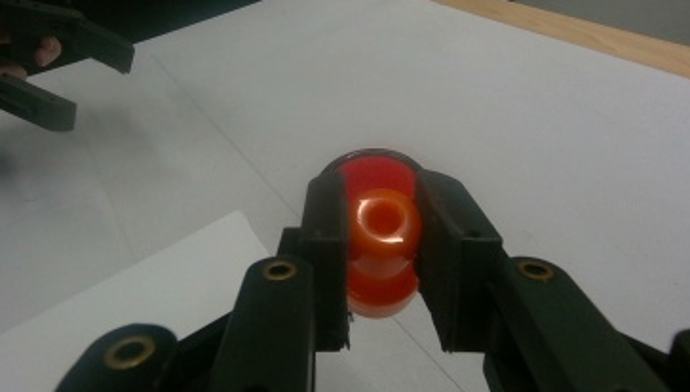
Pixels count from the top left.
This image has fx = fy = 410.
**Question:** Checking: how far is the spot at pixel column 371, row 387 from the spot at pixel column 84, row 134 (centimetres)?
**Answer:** 31.8

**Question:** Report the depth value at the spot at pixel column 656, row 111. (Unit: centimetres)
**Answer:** 28.4

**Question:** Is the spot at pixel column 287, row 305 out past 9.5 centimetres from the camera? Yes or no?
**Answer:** No

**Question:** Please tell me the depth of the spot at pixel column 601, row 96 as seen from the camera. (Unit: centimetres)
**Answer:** 30.4

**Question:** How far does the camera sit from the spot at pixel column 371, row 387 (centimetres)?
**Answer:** 17.6

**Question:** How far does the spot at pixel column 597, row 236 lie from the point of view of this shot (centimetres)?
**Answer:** 21.6

